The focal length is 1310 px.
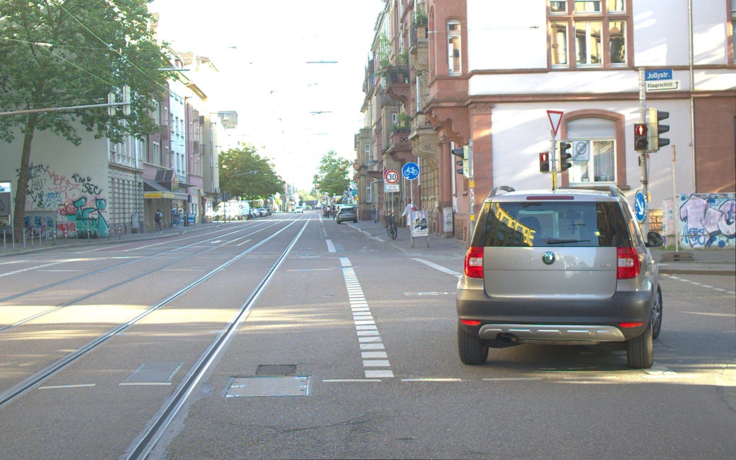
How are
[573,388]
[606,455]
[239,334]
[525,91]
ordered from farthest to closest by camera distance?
[525,91] → [239,334] → [573,388] → [606,455]

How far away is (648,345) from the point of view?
11.5m

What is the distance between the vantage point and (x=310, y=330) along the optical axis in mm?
15977

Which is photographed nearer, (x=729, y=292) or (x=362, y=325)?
(x=362, y=325)

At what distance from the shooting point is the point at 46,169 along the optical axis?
77.2 m

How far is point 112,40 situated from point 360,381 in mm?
62213

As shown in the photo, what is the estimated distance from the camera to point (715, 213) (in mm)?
37827

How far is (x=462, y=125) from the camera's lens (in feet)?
151

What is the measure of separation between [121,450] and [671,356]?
6700 mm

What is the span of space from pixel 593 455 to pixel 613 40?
3565 centimetres

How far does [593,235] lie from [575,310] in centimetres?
67

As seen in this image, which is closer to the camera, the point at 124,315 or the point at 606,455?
the point at 606,455

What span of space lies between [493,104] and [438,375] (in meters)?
30.8

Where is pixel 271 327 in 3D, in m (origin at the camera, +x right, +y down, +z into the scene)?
(-1.18, 1.27, 16.47)

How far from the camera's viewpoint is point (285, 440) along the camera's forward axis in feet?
28.2

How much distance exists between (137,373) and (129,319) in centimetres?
639

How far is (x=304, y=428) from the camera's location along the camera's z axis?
913 cm

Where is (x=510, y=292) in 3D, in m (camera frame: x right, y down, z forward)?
(1.27, 0.58, 11.50)

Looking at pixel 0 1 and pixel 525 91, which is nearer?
pixel 525 91

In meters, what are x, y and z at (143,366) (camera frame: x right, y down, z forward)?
(-2.12, 1.34, 12.59)

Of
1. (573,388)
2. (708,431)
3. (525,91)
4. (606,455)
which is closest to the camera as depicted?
(606,455)

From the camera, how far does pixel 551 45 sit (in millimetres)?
42096

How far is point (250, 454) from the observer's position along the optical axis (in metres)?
8.10
